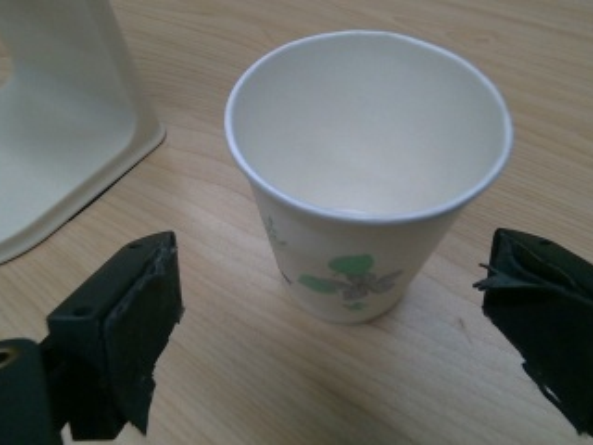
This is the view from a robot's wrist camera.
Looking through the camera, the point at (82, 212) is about 19.1 cm away.
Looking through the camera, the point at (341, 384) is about 14.2 cm away.
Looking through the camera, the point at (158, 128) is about 21.5 cm away.
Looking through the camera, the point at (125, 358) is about 6.8 cm away.
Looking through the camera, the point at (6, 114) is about 21.9 cm away.
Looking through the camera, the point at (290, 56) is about 11.7 cm away.
